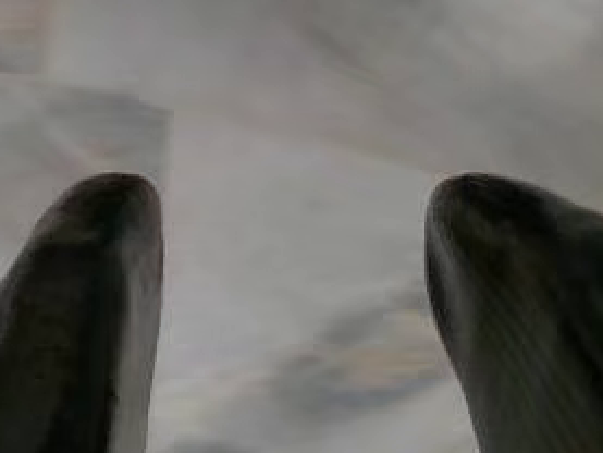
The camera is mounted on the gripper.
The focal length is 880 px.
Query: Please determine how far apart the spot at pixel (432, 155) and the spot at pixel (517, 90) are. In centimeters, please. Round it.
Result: 10 cm
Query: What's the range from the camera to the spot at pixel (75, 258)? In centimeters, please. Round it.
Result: 7 cm
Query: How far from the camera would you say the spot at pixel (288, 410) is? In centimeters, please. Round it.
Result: 72 cm
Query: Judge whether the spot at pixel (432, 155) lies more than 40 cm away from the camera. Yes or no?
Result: yes
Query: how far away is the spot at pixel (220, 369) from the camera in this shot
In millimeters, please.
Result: 732 mm
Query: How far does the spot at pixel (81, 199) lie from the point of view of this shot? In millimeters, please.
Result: 82 mm
